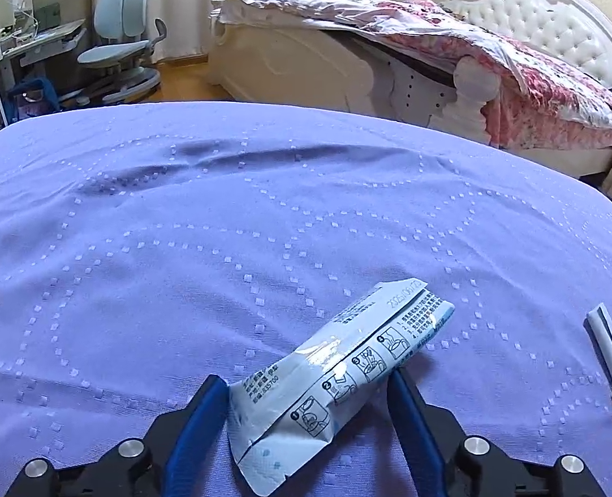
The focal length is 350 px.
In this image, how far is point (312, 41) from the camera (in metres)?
0.954

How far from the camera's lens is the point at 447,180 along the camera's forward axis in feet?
0.775

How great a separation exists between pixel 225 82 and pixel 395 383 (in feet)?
6.898

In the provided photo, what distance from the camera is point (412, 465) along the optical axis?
3.10 inches

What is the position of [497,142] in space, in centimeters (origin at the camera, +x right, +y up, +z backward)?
(39.3, 23.2, -62.0)

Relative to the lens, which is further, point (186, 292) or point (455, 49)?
point (455, 49)

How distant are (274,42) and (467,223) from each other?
51.85 inches

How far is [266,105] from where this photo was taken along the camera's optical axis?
0.972 feet

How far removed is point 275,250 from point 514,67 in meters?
0.641

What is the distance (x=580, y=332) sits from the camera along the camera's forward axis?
0.493 feet

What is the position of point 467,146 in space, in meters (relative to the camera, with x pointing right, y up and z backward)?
(0.148, 0.099, -0.288)

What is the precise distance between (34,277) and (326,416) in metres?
0.161

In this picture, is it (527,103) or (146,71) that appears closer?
(527,103)

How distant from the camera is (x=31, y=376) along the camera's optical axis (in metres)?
0.105

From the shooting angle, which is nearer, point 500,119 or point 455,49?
point 455,49

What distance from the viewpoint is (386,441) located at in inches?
4.24

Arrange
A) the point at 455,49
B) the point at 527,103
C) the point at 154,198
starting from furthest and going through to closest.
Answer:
1. the point at 527,103
2. the point at 455,49
3. the point at 154,198

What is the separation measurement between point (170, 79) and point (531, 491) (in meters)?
2.591

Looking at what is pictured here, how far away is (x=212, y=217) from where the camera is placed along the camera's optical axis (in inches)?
7.21

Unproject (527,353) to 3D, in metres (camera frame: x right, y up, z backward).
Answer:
(0.109, -0.048, -0.139)

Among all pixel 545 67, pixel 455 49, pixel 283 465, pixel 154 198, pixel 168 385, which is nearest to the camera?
pixel 283 465

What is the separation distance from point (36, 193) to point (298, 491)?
24.8cm

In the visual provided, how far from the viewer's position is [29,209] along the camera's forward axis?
0.583 feet
